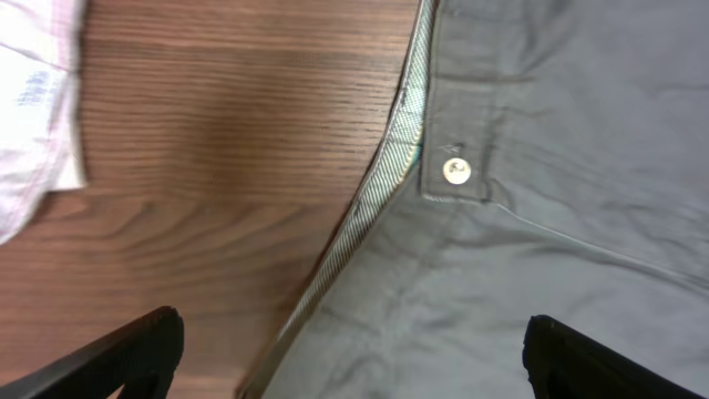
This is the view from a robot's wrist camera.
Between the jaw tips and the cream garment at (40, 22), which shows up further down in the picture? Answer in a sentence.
In the picture, the jaw tips appear further down.

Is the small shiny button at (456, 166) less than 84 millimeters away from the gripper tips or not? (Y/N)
N.

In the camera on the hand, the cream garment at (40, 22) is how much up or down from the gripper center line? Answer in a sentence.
Go 74 millimeters up.

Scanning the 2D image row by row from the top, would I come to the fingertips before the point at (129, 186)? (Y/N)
N.

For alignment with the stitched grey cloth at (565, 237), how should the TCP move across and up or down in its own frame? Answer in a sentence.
Move the gripper 141 millimeters right and 55 millimeters down.

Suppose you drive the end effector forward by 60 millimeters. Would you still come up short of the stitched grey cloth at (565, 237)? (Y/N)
Y.

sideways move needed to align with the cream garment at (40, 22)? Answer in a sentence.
My estimate is 158 millimeters left.

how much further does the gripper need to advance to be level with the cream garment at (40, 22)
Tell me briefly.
Approximately 129 millimeters.

